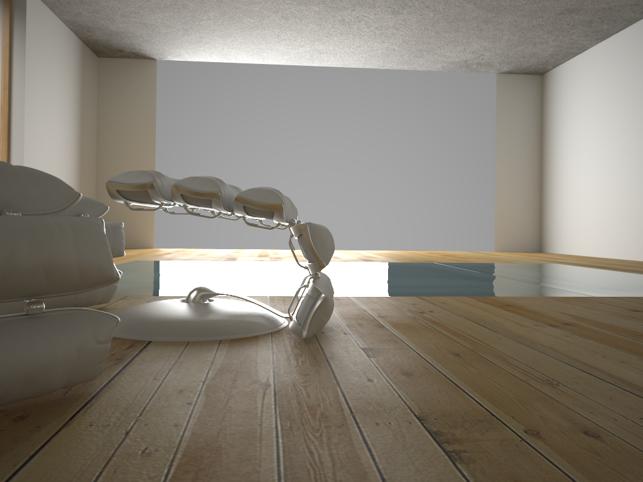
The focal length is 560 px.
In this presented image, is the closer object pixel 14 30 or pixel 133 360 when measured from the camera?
pixel 133 360

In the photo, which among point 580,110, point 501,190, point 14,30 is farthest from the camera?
point 501,190

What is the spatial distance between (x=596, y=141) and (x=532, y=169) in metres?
1.31

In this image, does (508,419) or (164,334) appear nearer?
(508,419)

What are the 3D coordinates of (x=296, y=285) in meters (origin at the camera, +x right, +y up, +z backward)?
(-0.13, -0.31, -2.79)

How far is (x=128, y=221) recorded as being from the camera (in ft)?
23.5

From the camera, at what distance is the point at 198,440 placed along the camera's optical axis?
29.2 inches

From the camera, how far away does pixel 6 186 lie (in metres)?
0.91

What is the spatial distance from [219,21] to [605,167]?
4515 millimetres

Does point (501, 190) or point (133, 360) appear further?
point (501, 190)

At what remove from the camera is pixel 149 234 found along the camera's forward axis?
7193mm

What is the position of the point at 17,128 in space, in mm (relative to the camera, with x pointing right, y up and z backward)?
(-2747, 869, -5035)

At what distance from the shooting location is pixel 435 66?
737 cm

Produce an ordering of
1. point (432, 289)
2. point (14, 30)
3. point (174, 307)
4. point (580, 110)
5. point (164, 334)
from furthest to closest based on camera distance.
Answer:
point (580, 110) → point (14, 30) → point (432, 289) → point (174, 307) → point (164, 334)

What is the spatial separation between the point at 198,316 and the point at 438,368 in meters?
0.66

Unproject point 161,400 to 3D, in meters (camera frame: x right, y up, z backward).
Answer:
(-0.26, -0.29, -0.91)

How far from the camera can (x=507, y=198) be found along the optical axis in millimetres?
7638

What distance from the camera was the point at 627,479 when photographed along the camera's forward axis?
644 mm

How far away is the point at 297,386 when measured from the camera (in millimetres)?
1005

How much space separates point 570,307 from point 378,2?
4.04m

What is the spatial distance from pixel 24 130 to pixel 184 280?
307cm

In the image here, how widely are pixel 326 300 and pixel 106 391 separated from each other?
57cm

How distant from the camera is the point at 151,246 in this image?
7.19 meters
